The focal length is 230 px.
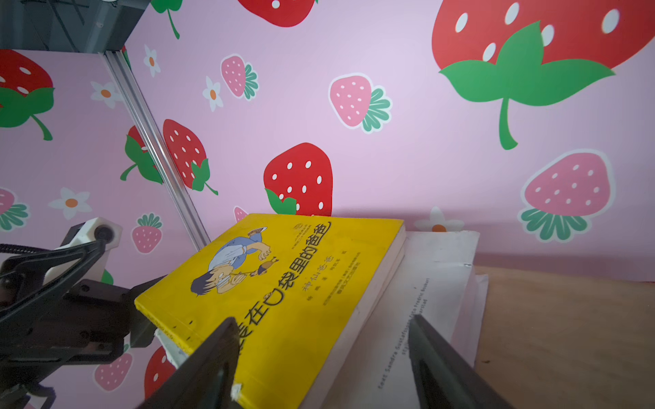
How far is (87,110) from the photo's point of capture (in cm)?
54.4

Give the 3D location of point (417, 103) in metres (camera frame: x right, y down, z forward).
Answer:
(0.117, -0.114, 0.288)

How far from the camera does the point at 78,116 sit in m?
0.53

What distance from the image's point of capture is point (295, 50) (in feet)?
1.15

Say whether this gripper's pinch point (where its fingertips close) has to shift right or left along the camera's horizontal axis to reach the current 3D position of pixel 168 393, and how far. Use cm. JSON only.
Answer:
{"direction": "left", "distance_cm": 3.9}

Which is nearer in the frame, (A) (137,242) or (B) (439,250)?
(B) (439,250)

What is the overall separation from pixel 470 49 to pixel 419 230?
0.719 ft

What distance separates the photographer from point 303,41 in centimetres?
34.0

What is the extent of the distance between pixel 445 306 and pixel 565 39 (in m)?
0.25

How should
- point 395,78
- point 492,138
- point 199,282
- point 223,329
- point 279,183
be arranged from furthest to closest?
1. point 279,183
2. point 395,78
3. point 492,138
4. point 199,282
5. point 223,329

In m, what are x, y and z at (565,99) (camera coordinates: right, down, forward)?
(0.232, -0.090, 0.220)

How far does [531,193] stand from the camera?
0.26 m

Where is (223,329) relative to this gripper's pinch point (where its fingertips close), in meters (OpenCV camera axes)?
(-0.036, -0.006, -0.010)

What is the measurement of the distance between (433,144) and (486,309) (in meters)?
0.19

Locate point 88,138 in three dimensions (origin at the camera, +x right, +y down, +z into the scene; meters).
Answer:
(-0.553, -0.134, 0.539)

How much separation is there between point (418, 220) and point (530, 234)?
127mm

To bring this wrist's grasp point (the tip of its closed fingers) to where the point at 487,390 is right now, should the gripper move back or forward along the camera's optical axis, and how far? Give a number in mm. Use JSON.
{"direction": "back", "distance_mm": 35}

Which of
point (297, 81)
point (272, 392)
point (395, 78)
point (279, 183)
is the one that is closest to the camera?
point (272, 392)

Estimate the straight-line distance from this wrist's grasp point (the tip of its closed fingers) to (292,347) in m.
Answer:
0.07

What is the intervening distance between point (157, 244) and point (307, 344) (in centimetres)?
64.8

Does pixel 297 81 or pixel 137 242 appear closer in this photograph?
pixel 297 81

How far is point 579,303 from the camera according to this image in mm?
145

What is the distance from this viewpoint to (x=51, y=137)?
493 mm

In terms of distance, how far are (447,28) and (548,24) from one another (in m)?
0.08

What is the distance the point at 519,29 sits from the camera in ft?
0.72

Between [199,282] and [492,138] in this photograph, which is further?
[492,138]

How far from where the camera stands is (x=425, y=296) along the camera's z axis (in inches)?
6.59
